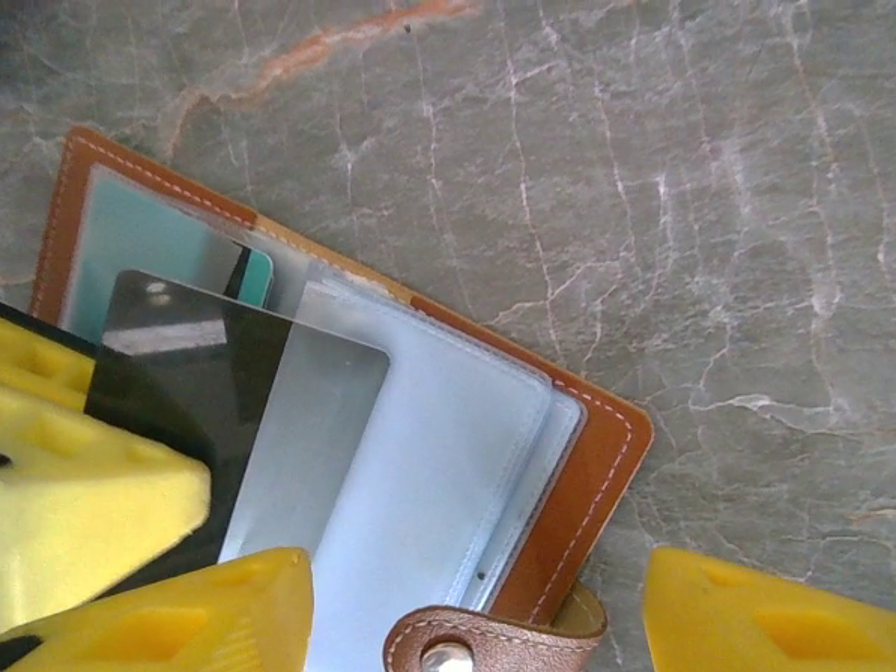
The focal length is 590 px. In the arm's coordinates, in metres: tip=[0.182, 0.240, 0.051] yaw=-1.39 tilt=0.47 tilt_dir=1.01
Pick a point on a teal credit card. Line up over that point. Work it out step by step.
Teal credit card: pixel (131, 229)
Going straight down, the gripper lands at: (530, 505)
Offset right in the picture ≈ -0.102 m
Offset up in the picture ≈ 0.059 m
Picture right, in the arm's axes = (cos(yaw), sin(yaw)) = (cos(-1.39), sin(-1.39)) = (0.180, -0.984)
Picture up, in the arm's axes = (-sin(yaw), cos(yaw)) = (0.984, 0.180)
Move = offset right * picture right + offset up * picture up = -0.102 * (0.180, -0.984) + 0.059 * (0.984, 0.180) = (0.040, 0.111) m
Target = tip + move = (0.182, 0.240) + (0.040, 0.111) = (0.222, 0.351) m
Distance to move = sqrt(0.040^2 + 0.111^2) = 0.118 m
Lined up before the move (within 0.02 m)? 0.118 >= 0.02, so no
